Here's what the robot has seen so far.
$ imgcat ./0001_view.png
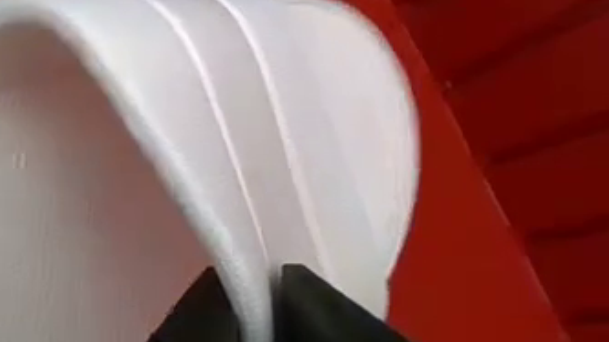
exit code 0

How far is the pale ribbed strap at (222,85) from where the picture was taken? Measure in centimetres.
10.8 centimeters

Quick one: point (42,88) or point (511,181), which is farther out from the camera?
point (511,181)

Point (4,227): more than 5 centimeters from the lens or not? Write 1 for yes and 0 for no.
1

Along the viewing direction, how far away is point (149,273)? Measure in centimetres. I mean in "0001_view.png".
13.2 centimeters

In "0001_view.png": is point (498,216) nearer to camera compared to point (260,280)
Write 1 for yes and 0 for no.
0

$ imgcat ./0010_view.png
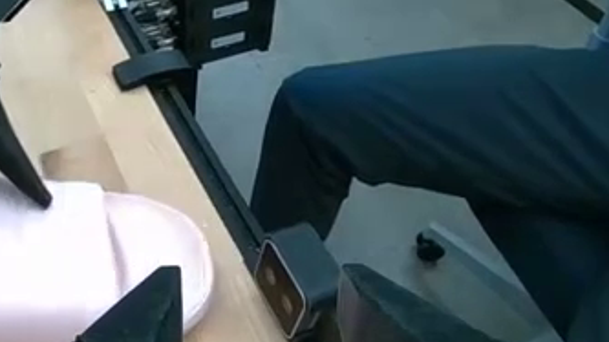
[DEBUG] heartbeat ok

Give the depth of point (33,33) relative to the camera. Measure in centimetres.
45.7 centimeters

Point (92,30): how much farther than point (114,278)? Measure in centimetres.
18.8 centimeters

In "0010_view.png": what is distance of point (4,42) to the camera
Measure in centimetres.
44.7 centimeters

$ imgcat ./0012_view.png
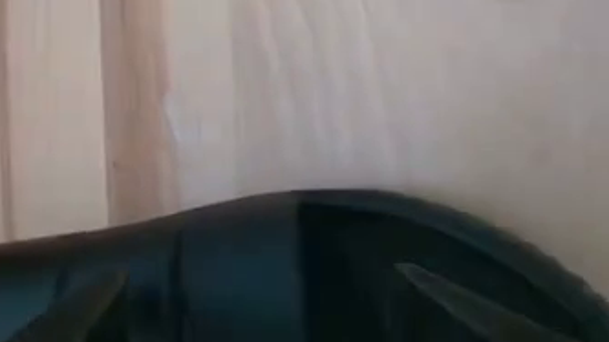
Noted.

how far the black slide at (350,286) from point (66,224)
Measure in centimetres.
10.2 centimeters

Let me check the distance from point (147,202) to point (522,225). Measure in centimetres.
10.1 centimeters

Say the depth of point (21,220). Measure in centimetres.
18.8 centimeters

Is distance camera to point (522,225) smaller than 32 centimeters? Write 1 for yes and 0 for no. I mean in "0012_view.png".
1

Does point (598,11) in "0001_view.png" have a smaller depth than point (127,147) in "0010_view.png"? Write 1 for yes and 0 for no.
1

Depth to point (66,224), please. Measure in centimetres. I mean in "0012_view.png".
18.2 centimeters

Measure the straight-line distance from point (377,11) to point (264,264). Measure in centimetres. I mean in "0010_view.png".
165.5 centimeters

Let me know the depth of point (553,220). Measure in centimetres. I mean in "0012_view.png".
14.3 centimeters

